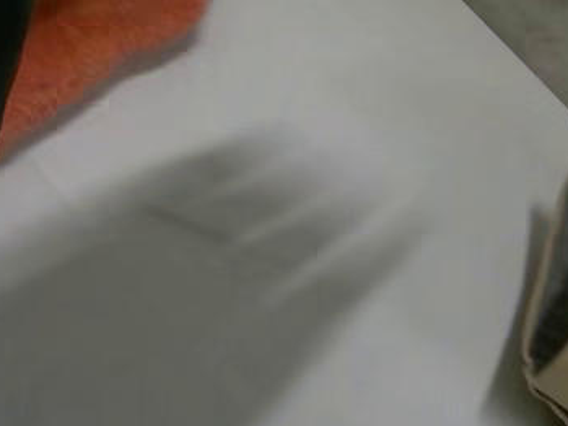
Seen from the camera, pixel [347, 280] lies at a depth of 25.8 cm.
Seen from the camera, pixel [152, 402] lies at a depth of 18.2 cm.
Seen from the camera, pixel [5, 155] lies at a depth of 20.6 cm.
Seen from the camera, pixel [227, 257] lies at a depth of 23.0 cm.
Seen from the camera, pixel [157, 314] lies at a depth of 20.0 cm.
